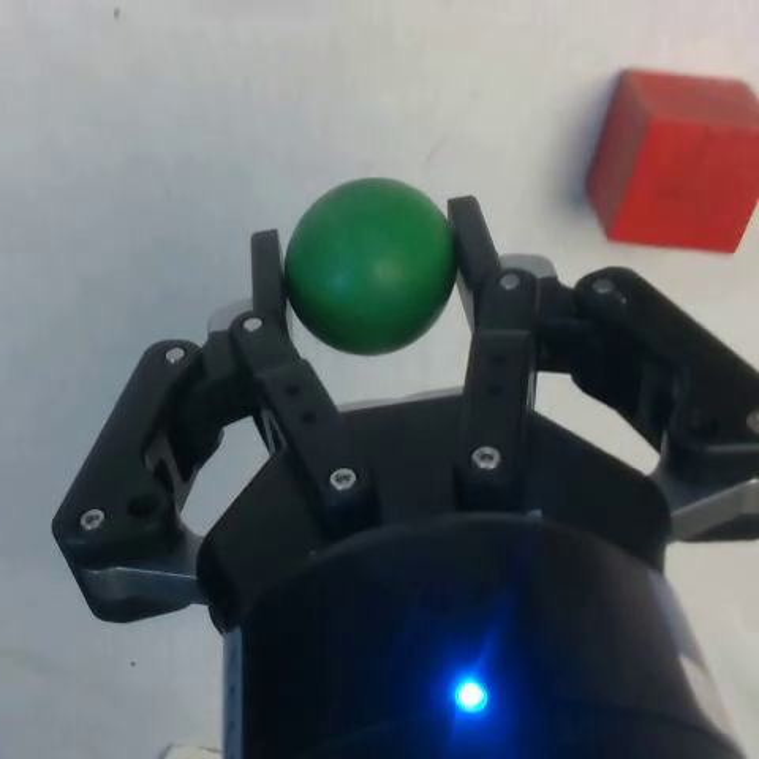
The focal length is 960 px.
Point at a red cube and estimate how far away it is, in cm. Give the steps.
Position in the image: (675, 162)
Edge pixels: (665, 248), (685, 75)
Apparent size = sqrt((685 - 665)**2 + (248 - 75)**2) = 174 px
Real size ~ 6.7 cm
Depth = focal length * real size / apparent size = 960 * 6.7 / 174 = 37.0 cm
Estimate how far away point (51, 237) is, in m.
0.442
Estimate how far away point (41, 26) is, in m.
0.385
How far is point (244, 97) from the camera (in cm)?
39.4
